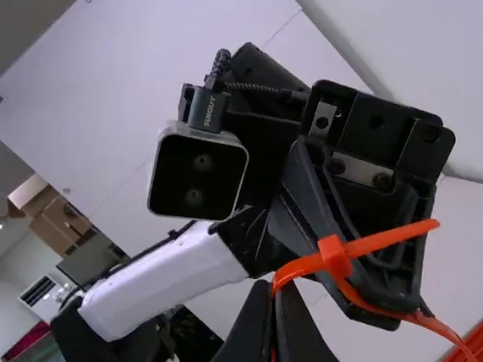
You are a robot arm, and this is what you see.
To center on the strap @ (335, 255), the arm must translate right.
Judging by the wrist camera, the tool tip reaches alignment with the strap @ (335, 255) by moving up.
